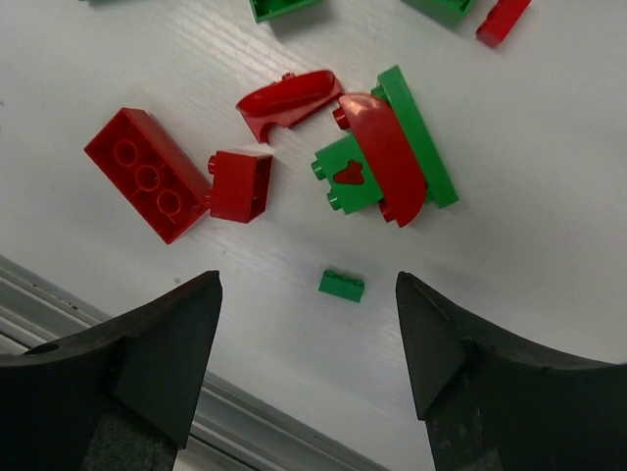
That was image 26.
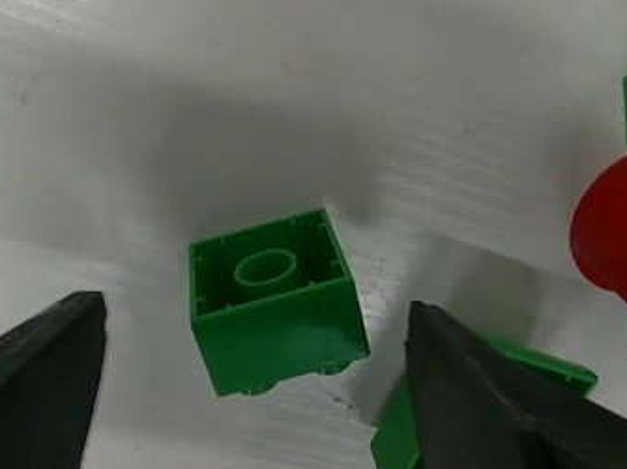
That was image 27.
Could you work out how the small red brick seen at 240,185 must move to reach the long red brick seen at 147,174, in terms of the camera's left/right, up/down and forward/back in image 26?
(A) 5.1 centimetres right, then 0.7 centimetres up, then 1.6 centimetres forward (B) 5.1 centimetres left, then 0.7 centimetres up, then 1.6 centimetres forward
B
